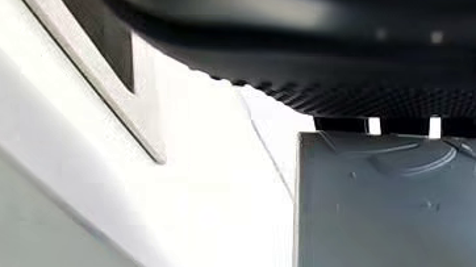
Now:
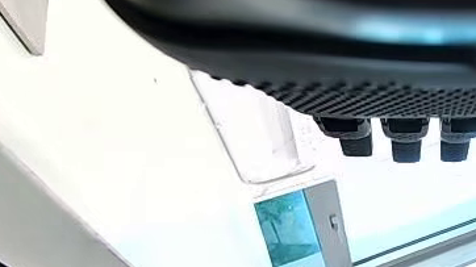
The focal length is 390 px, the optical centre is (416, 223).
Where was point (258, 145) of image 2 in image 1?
hidden
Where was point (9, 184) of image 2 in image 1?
out of view
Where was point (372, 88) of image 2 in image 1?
on the gripper
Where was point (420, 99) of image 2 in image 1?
on the gripper
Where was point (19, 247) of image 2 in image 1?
out of view
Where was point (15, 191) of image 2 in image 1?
out of view
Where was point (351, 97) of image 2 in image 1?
on the gripper
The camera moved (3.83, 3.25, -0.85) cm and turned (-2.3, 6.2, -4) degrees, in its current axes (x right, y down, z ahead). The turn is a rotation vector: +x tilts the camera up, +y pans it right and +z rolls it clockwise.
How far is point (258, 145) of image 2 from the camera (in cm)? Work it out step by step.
Match in image 1: hidden, so can't triangulate
Depth by eye ≈ 85.6 cm
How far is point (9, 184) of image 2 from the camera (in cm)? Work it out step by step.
Match in image 1: out of view, so can't triangulate
Depth by eye ≈ 14.7 cm
